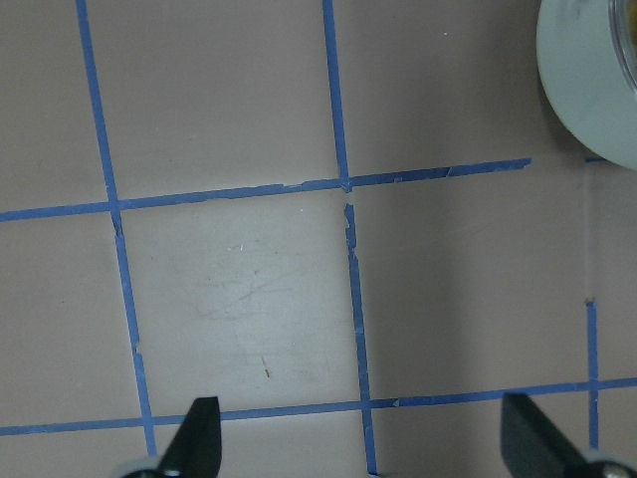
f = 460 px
Input: What is the distance between the camera and point (396, 272)? In inches, please. Answer in a sentence.
Output: It's 18.8 inches away.
Input: camera to point (334, 409) distance pls
In inches, please. Tell me briefly.
Output: Close to 19.8 inches.
Input: Point (396, 272) to point (428, 351), how far? In inches, please. Tell me briefly.
Output: approx 3.6 inches
